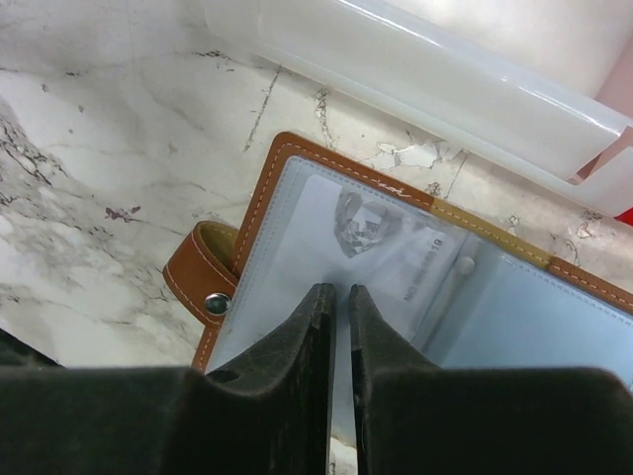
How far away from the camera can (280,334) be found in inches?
3.88

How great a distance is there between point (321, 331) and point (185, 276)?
0.072 metres

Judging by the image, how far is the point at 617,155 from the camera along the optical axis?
0.299ft

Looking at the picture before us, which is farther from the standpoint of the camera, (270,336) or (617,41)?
(617,41)

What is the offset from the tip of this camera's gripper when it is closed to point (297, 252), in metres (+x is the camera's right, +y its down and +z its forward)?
(-0.016, -0.014, 0.003)

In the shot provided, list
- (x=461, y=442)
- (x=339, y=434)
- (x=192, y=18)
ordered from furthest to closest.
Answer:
(x=339, y=434), (x=192, y=18), (x=461, y=442)

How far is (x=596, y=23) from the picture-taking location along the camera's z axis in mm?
121

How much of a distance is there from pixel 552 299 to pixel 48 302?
0.194 m

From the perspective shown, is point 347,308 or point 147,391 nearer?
point 147,391

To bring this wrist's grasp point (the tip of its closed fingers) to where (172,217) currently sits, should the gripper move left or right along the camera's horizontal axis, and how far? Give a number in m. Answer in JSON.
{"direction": "left", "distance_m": 0.062}

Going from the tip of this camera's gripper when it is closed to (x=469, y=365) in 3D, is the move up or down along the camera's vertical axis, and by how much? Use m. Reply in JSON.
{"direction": "down", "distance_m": 0.024}

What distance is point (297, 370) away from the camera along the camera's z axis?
78 millimetres

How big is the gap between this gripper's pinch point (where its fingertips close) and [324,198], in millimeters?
34

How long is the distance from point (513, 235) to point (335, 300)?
6.5 cm

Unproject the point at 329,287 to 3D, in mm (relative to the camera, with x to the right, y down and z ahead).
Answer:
(5, 16, 141)

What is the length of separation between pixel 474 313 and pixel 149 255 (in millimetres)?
122

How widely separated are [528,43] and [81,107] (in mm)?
155

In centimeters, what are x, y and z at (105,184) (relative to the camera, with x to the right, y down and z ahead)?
(-7.8, -2.0, 16.8)

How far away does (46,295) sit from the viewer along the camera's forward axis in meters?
0.185

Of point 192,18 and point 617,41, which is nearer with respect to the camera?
point 617,41

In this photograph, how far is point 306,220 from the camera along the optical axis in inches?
5.86

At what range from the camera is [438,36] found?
9.6 cm

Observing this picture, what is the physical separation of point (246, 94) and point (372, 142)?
0.046 metres

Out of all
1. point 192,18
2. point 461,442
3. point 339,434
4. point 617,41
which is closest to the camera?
point 461,442

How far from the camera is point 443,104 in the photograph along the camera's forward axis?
0.105 metres

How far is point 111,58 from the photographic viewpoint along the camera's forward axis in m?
0.156

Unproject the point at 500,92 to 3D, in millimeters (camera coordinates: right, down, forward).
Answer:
(43, -34, 96)
